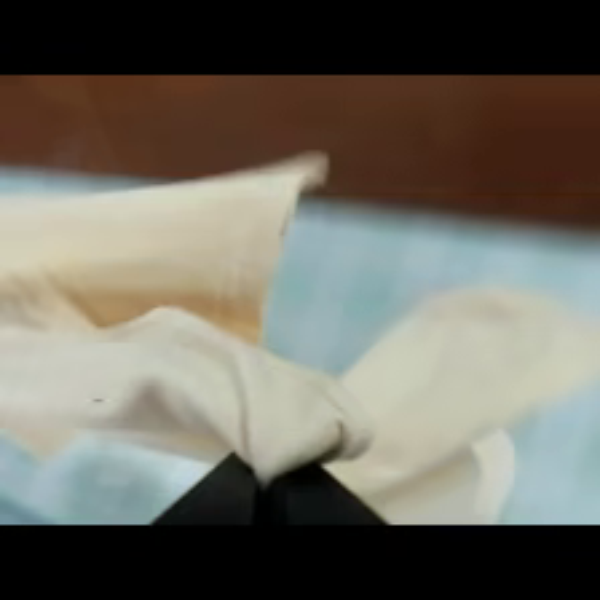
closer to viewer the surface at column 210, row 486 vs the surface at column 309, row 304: the surface at column 210, row 486
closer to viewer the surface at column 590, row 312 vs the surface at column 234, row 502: the surface at column 234, row 502
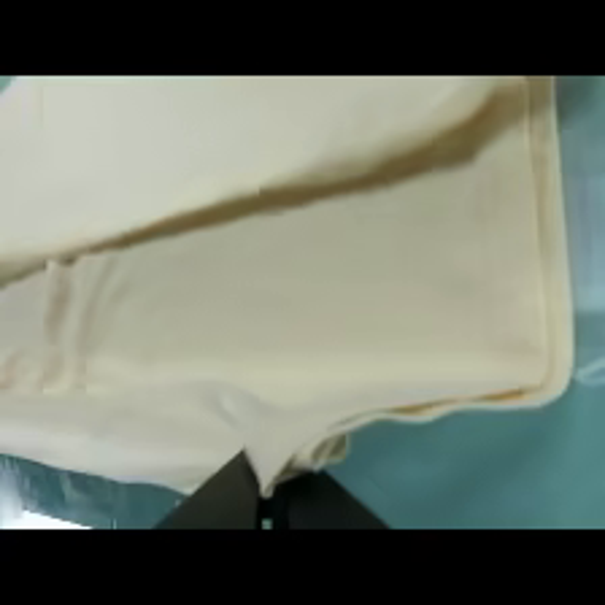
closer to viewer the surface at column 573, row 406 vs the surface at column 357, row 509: the surface at column 357, row 509
